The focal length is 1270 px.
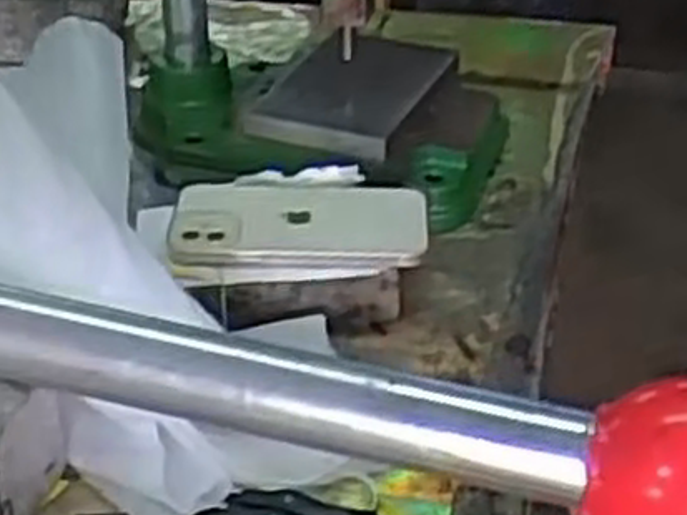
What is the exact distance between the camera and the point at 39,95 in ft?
2.503

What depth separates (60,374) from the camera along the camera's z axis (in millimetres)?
217

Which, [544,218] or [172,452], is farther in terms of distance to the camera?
[544,218]

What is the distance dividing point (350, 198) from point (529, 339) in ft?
0.441

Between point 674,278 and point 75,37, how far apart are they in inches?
44.98

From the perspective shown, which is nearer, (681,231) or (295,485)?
(295,485)

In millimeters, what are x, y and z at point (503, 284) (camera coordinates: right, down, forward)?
(95, 16, 756)

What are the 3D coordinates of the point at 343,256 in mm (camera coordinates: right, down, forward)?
(0, 0, 699)

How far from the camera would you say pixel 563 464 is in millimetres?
208

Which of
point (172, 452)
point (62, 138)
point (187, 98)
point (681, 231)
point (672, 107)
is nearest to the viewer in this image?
point (172, 452)

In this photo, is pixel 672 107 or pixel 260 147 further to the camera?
pixel 672 107

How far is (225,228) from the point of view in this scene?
0.717 meters

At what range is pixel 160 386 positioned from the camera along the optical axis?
0.703 feet

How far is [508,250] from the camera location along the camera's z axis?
780 millimetres

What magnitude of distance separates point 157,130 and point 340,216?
0.687 ft

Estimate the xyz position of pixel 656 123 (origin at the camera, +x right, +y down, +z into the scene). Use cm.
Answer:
(48.0, -20.6, 195.7)

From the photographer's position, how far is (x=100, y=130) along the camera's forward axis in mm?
784

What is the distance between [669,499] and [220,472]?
0.404 metres

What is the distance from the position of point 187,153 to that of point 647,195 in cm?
109.0

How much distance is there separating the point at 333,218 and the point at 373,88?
0.499 ft

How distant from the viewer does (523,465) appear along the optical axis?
8.21 inches

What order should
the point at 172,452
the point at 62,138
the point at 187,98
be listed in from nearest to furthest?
the point at 172,452 < the point at 62,138 < the point at 187,98

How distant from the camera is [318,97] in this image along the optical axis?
0.834m
